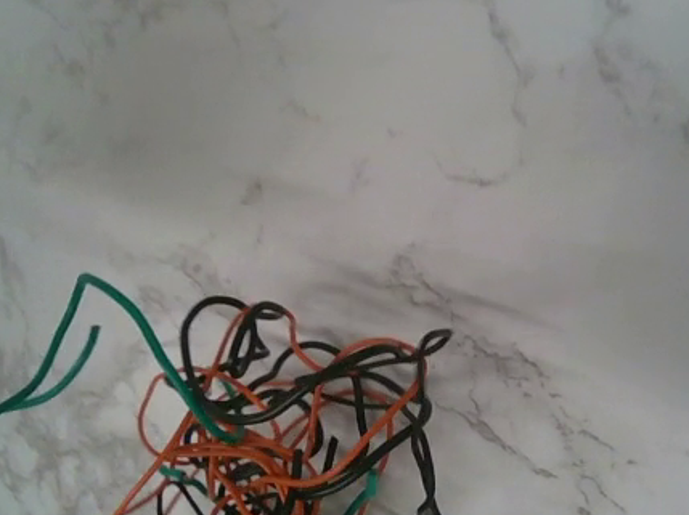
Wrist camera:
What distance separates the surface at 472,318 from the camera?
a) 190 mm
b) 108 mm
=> a
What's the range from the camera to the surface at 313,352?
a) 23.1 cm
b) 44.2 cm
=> a
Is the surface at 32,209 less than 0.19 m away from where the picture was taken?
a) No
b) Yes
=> a
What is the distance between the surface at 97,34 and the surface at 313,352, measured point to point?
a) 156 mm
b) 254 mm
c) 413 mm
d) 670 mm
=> b
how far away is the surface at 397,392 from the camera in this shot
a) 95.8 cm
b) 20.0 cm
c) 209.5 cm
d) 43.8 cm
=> b
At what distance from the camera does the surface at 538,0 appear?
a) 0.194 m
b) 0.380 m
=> a
